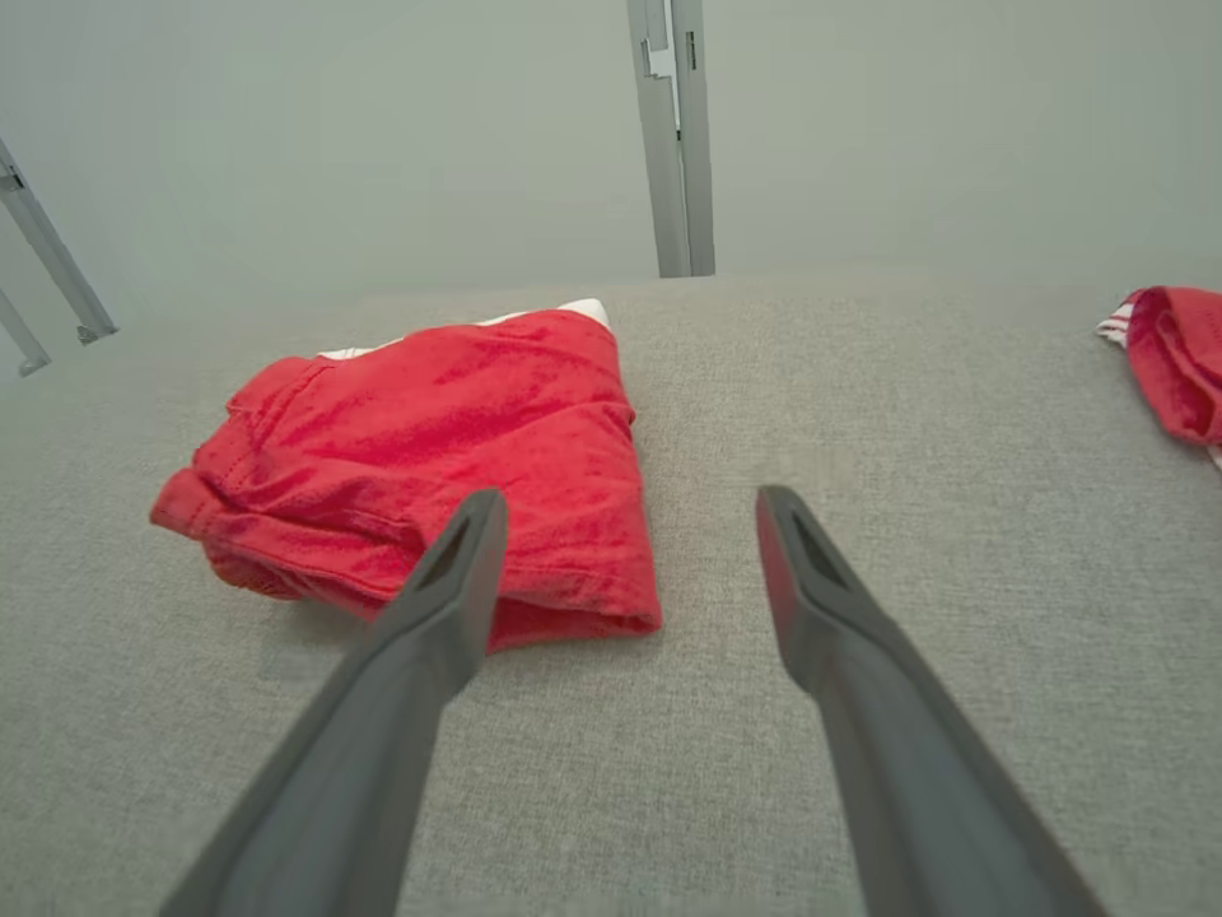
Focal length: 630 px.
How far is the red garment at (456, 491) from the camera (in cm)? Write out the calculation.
True size: about 15.2 cm
Edge pixels: (174, 531), (637, 466)
Size in the image = sqrt((637 - 174)^2 + (531 - 466)^2) = 468 px
Depth = focal length * true size / size in the image = 630 * 15.2 / 468 = 20.5 cm
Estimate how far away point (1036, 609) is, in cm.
19.7
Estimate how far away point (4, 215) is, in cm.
95.1
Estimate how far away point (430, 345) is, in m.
0.268
